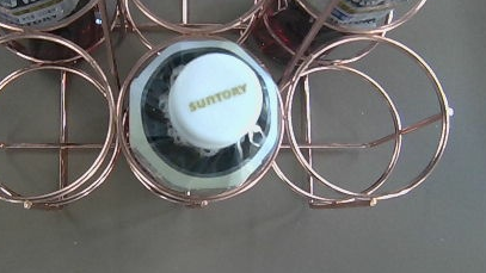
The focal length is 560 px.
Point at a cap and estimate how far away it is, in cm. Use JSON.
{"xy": [216, 92], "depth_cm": 18.1}
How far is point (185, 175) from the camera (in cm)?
21.7
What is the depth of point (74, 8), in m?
0.287
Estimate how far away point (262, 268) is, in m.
0.396
